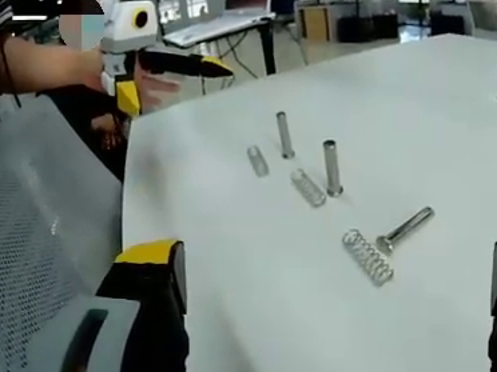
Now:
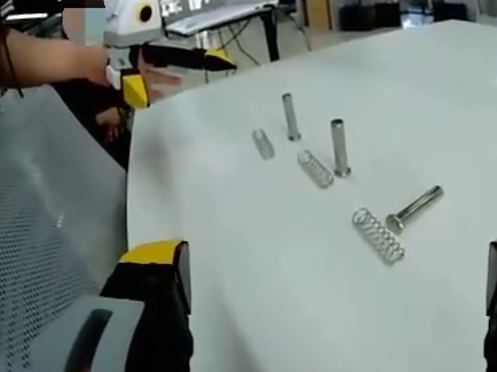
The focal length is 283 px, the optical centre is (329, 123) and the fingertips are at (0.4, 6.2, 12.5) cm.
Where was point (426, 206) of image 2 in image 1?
[417, 227]
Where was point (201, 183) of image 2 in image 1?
[195, 197]
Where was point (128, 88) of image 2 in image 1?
[122, 95]
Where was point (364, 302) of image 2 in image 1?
[353, 320]
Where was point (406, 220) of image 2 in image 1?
[396, 242]
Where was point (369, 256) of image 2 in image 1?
[359, 277]
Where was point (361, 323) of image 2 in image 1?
[350, 341]
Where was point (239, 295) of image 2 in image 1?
[236, 308]
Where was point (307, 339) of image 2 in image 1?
[300, 354]
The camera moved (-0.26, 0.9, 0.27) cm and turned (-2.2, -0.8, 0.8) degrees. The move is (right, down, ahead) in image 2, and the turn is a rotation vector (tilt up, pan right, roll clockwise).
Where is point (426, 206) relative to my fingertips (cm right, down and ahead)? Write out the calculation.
In image 1: (417, 227)
Lens distortion: too large to triangulate
Depth by eye ≈ 22.0 cm
Right of the camera ≈ 8.1 cm
Down from the camera ≈ 6.9 cm
From the fingertips = (right, down, depth) - fingertips = (8.1, 6.9, 22.0) - (0.4, 6.2, 12.5) = (7.7, 0.7, 9.5) cm
Between the fingers? no
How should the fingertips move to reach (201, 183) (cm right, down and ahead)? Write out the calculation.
In image 1: (195, 197)
Lens distortion: too large to triangulate
Depth by eye ≈ 28.4 cm
Right of the camera ≈ -14.1 cm
Down from the camera ≈ 6.6 cm
From the fingertips = (right, down, depth) - fingertips = (-14.1, 6.6, 28.4) - (0.4, 6.2, 12.5) = (-14.5, 0.4, 15.9) cm
Between the fingers? no
